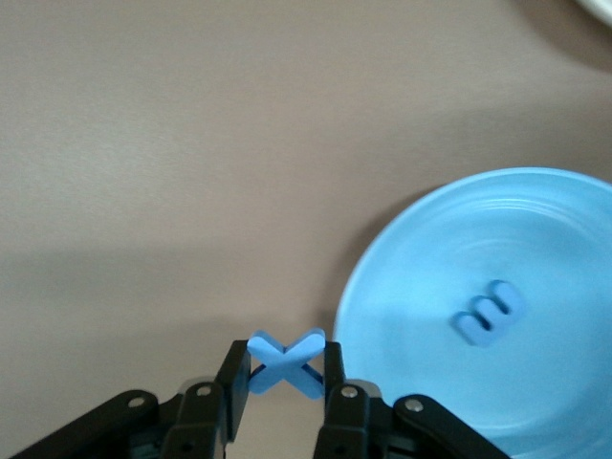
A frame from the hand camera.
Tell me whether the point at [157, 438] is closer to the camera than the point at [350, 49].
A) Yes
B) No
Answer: A) Yes
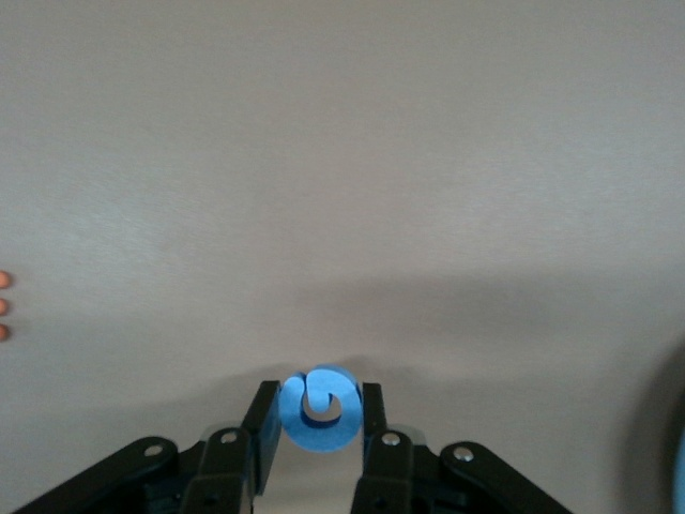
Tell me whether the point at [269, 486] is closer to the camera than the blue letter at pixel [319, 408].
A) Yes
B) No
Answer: B) No
